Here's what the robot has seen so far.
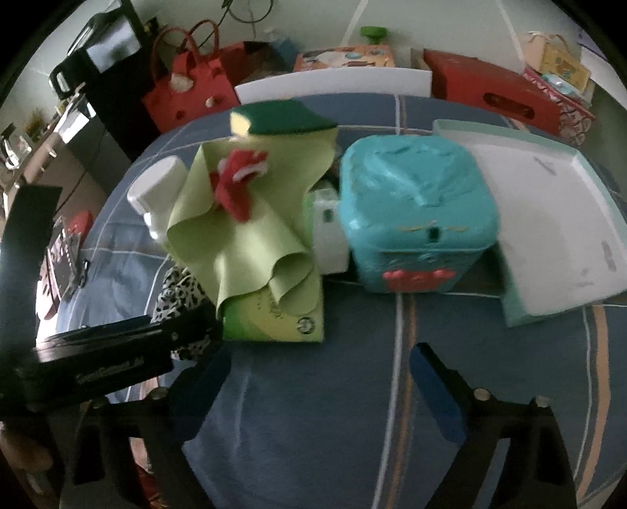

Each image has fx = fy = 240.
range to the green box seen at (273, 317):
14.3 centimetres
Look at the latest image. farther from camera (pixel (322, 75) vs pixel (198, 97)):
pixel (198, 97)
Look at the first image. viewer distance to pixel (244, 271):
14.6 centimetres
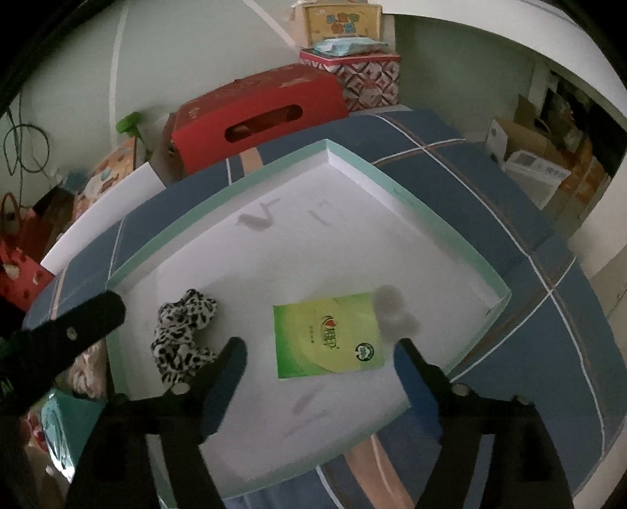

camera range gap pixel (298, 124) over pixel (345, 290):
21.1 centimetres
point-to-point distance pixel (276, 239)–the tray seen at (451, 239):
14.5 centimetres
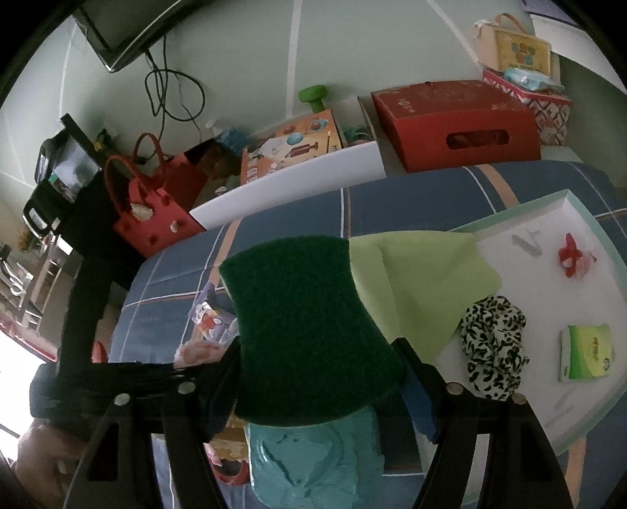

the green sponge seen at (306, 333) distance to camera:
10.2 centimetres
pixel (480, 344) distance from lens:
14.3 centimetres
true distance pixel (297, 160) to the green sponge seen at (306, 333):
40.7 centimetres
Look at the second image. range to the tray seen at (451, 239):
16.0 centimetres
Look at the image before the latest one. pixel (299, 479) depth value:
11.9 centimetres
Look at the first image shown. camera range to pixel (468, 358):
13.4 centimetres
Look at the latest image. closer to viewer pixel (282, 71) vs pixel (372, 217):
pixel (372, 217)
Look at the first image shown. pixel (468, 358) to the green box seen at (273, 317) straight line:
13.2 centimetres
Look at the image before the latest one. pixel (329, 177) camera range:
23.8 centimetres
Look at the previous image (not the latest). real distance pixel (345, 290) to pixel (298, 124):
36.6 centimetres
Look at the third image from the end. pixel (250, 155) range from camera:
13.5 centimetres
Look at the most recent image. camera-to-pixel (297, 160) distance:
42.4 centimetres
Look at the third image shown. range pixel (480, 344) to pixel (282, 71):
68.1 centimetres
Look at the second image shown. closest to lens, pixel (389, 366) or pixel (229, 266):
pixel (389, 366)
